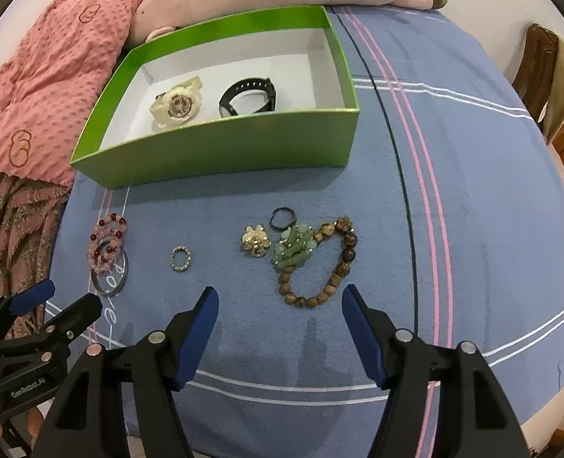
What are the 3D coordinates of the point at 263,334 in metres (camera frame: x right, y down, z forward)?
(-0.014, 0.082, 0.171)

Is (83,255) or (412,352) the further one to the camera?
(83,255)

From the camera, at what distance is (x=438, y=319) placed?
155mm

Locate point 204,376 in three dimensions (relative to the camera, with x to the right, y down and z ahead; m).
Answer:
(-0.066, 0.125, 0.164)

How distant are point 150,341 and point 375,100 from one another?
28.4 centimetres

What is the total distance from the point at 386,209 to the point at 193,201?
17.4 centimetres

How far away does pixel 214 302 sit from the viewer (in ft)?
0.353

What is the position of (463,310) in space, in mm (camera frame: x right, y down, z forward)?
(158, 71, 153)

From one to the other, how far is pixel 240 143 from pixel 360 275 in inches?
5.40

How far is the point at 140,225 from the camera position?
0.212 metres

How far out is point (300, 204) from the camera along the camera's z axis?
0.198 metres

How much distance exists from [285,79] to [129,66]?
228mm

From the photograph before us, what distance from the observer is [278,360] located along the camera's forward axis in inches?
6.44

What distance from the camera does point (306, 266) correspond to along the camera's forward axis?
0.182 meters

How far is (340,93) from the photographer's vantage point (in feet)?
0.704

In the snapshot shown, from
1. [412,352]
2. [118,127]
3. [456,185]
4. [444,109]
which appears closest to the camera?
[412,352]

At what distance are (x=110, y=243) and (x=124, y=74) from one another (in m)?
0.233

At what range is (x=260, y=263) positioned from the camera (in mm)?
187

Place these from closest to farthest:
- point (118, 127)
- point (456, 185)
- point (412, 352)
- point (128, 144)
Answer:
point (412, 352)
point (128, 144)
point (456, 185)
point (118, 127)

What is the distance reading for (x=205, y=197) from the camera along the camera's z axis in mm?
211

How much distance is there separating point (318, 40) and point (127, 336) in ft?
1.358

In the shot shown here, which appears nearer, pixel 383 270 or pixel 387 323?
pixel 387 323
